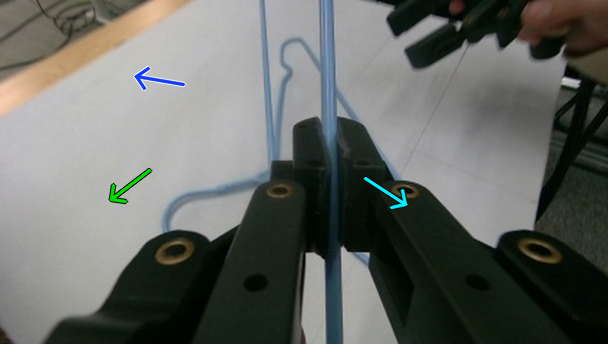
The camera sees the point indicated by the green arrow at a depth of 26.3 cm.
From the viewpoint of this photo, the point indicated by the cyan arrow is 7.4 cm away.
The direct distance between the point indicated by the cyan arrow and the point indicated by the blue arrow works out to 38.1 cm.
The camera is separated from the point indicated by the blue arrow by 36.2 cm.
